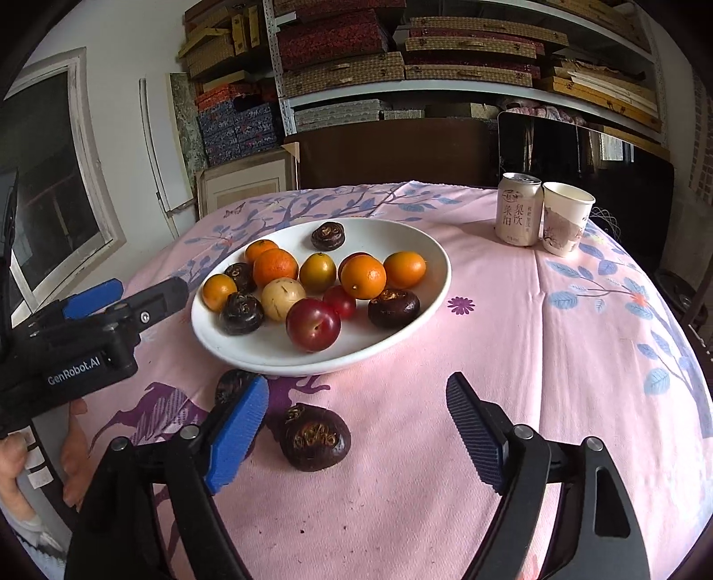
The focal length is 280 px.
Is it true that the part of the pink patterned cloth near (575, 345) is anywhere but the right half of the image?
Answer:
No
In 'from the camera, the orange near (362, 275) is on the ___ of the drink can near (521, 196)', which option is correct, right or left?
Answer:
Left
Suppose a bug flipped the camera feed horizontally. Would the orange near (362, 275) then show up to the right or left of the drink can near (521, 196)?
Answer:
Right
